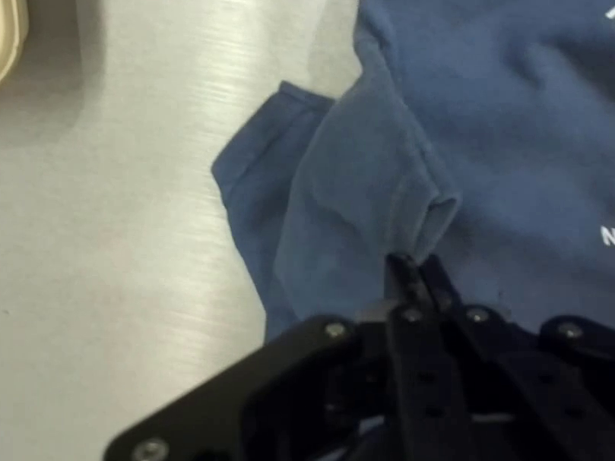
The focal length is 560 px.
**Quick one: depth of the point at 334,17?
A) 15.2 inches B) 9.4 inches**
B

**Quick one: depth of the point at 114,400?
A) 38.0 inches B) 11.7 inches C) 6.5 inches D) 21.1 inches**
B

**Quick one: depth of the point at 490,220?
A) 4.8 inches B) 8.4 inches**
B

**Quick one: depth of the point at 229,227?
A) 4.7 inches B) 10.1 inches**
B

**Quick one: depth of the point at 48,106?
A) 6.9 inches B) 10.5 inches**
B

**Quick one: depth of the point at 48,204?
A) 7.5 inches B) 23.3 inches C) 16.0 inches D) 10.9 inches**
D

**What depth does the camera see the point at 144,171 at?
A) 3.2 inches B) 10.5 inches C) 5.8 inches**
B

